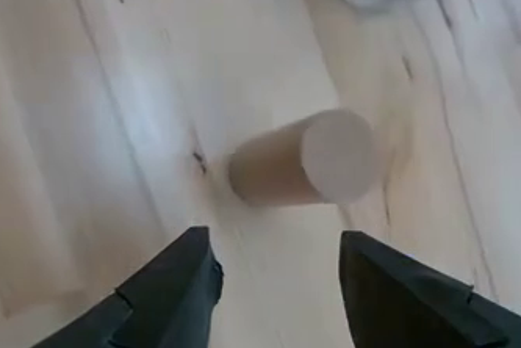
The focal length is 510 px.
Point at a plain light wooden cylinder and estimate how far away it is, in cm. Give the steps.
Position in the image: (305, 165)
Endpoints: (300, 121), (304, 202)
Apparent span = sqrt((304 - 300)**2 + (202 - 121)**2) = 81 px
Real span ~ 2.7 cm
Distance = focal length * real span / apparent span = 510 * 2.7 / 81 = 17.0 cm
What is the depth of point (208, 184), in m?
0.207
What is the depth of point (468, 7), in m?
0.273
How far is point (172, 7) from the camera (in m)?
0.210
